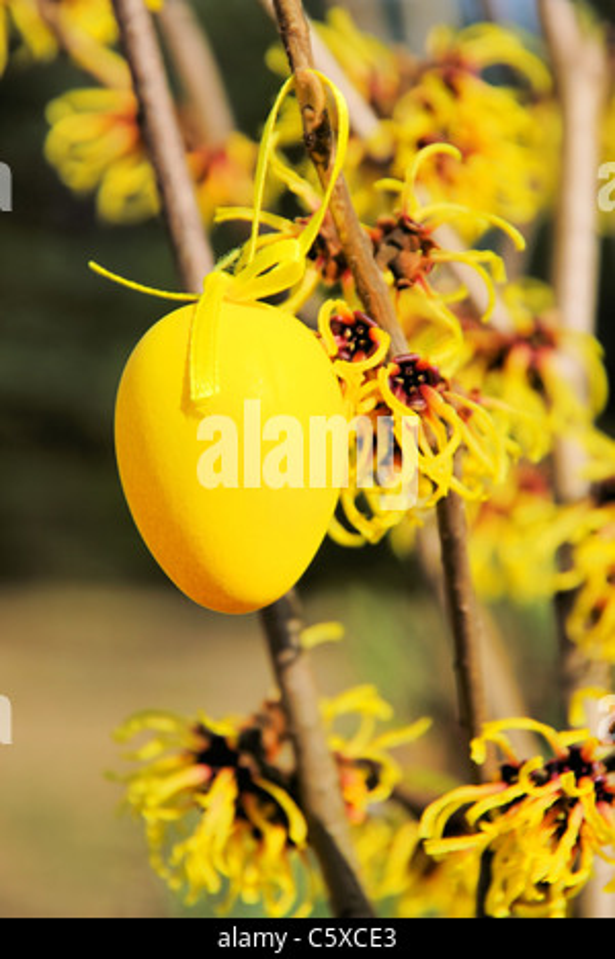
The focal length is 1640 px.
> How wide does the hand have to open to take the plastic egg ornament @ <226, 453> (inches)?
1.5 in
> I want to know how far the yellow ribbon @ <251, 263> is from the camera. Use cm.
31.3 cm
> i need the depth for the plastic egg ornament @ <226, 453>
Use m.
0.305 m
